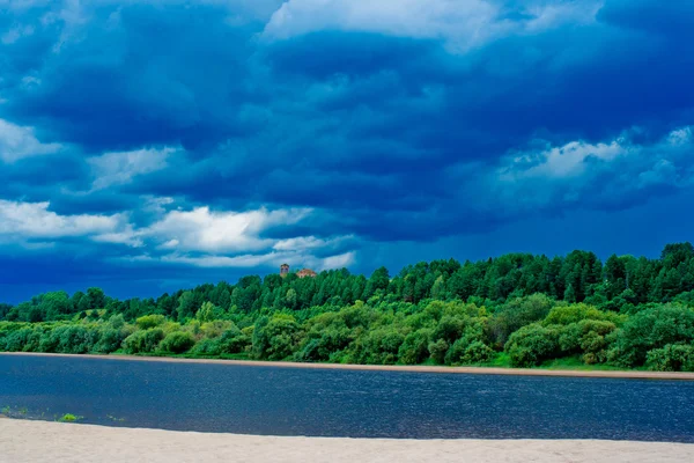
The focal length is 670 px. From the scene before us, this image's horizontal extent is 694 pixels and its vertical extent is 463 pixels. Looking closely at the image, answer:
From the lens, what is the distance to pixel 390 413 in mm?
46125

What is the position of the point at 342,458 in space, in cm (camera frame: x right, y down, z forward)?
(-14, 798, 2344)

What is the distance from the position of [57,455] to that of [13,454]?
152cm

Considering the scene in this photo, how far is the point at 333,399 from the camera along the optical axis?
186 ft

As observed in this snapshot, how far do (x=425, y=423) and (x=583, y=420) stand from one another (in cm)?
1014

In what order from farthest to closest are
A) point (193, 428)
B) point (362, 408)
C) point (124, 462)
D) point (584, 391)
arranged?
point (584, 391) > point (362, 408) > point (193, 428) > point (124, 462)

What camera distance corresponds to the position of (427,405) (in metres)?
51.5

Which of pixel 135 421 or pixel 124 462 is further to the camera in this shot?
pixel 135 421

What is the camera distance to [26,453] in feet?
76.2

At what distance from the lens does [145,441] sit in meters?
27.4

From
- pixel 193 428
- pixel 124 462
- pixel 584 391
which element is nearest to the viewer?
pixel 124 462

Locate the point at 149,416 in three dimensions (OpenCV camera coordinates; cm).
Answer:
(-1286, 1203, 4353)

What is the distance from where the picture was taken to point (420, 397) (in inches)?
2302

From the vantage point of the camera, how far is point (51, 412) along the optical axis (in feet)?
147

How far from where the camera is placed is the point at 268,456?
78.0 feet

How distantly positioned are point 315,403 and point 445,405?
34.1ft

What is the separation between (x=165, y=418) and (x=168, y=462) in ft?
70.6

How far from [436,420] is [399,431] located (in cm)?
590

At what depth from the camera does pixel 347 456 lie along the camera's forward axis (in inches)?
947

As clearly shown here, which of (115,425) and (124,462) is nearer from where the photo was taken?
(124,462)

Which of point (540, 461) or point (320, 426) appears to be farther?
point (320, 426)

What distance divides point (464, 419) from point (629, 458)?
19.6 metres

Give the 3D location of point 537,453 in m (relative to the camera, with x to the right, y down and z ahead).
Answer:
(7.04, 8.20, 24.70)
